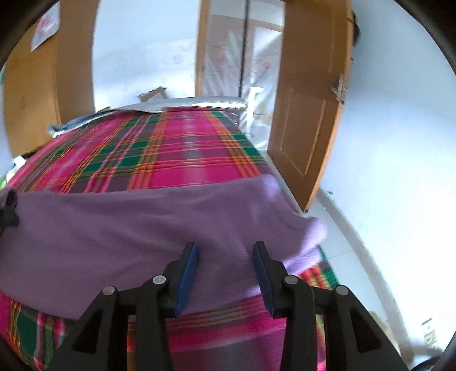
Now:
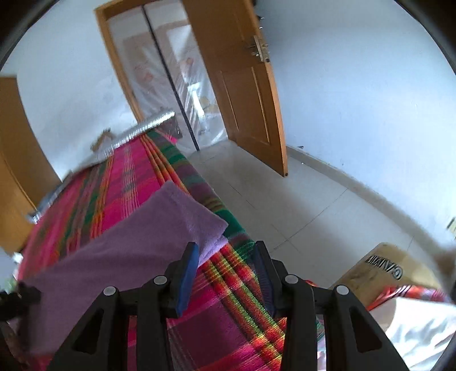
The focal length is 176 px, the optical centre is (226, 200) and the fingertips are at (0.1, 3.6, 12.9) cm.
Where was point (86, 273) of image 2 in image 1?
[111, 226]
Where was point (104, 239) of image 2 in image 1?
[160, 198]
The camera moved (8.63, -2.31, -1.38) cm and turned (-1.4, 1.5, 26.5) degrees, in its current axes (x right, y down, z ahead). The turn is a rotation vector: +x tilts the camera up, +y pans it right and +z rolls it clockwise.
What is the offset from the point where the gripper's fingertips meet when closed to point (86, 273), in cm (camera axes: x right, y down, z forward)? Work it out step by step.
Same point in image 1: (111, 226)
Lens distortion: too large to triangulate
Depth by eye ≈ 14.8 cm
Right of the camera ≈ -16.9 cm
Down from the camera ≈ 8.8 cm
From the fingertips = (right, down, depth) - fingertips = (-16.9, 8.8, 14.8) - (0.1, 3.6, 12.9) = (-17.0, 5.2, 1.9) cm
If I closed now, would that point be between the fingertips? no
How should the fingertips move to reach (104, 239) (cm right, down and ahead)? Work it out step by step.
Same point in image 1: (160, 198)
Lens distortion: too large to triangulate
Depth by eye ≈ 18.4 cm
Right of the camera ≈ -15.8 cm
Down from the camera ≈ 5.1 cm
From the fingertips = (right, down, depth) - fingertips = (-15.8, 5.1, 18.4) - (0.1, 3.6, 12.9) = (-15.9, 1.5, 5.5) cm
If I closed now, would that point be between the fingertips? no
